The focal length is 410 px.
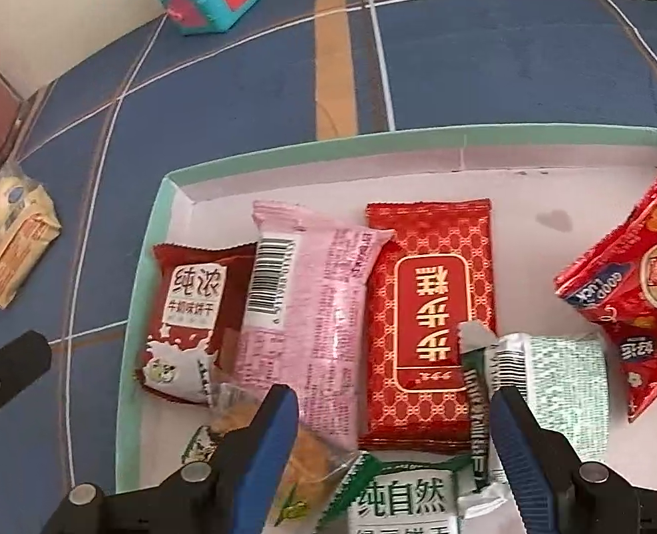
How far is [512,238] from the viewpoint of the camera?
0.18 meters

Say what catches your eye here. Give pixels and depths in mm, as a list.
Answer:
- red bag [656,281]: 108 mm

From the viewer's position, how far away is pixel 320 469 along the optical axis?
0.474ft

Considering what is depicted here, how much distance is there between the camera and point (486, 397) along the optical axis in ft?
0.43

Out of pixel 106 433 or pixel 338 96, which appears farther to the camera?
pixel 338 96

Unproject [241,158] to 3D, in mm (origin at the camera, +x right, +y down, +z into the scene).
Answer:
(-48, -58, 212)

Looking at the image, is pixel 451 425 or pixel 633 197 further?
pixel 633 197

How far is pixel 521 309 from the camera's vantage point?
0.546 feet

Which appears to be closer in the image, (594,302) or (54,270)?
(594,302)

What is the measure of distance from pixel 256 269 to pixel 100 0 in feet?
1.55

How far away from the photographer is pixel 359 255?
168mm

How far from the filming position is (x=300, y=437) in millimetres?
149

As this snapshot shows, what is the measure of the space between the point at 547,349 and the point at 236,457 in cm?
10.8

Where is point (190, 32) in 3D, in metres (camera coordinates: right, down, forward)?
(-0.145, -0.232, 0.345)

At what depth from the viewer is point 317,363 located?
0.506 ft

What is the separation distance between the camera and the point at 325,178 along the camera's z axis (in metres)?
0.22

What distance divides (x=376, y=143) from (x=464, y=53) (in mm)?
112

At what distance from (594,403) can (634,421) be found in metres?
0.04
